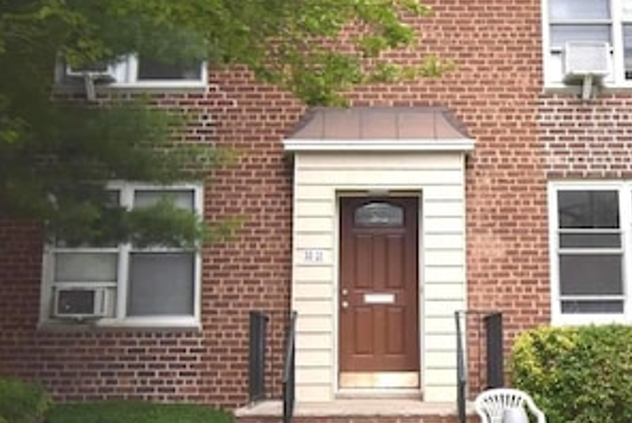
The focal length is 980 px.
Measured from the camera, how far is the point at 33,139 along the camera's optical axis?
30.5 ft

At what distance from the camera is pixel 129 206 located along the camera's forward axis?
11502mm

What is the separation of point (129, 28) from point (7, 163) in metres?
1.73

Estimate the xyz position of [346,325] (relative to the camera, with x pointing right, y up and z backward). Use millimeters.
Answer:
(367, -1314, -11479)

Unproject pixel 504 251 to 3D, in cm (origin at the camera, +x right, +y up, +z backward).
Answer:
(219, -45, -1128)

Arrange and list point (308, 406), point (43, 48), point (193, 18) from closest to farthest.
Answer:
point (193, 18) → point (43, 48) → point (308, 406)

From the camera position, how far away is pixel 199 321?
37.5ft

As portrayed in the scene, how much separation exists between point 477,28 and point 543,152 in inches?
67.1

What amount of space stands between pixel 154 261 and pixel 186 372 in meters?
1.36

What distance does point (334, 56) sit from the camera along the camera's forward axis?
27.3 feet

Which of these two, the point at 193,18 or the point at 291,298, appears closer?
the point at 193,18

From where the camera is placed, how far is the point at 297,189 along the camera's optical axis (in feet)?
36.8

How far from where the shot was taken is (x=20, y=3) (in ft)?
28.0

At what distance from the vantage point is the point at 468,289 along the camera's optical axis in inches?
443

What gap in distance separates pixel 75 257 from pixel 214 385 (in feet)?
7.41

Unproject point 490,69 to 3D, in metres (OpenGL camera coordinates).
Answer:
(2.09, 1.71, -11.60)

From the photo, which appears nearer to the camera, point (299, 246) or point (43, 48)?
point (43, 48)

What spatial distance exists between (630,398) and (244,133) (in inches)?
206

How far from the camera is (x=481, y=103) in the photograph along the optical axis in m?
11.6

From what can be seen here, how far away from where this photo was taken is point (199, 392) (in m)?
11.3

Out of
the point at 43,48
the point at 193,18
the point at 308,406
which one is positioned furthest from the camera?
the point at 308,406

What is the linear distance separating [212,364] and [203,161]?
7.66 ft

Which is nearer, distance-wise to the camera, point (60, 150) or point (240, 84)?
point (60, 150)
